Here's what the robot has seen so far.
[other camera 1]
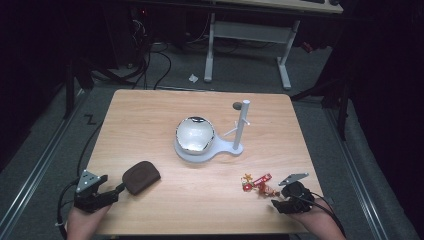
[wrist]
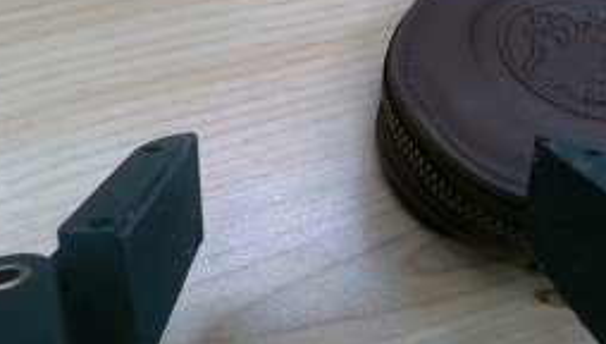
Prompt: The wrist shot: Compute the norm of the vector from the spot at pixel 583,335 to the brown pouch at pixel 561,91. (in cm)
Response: 5.9

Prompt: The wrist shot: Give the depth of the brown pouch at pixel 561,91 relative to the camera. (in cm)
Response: 12.5

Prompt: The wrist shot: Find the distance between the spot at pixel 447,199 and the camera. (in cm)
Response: 11.9

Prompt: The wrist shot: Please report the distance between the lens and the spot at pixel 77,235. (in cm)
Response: 6.8

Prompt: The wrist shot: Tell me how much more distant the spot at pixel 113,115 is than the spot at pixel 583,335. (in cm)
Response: 2.5

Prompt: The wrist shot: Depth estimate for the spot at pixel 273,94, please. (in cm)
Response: 15.9

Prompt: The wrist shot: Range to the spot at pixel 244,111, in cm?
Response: 15.5

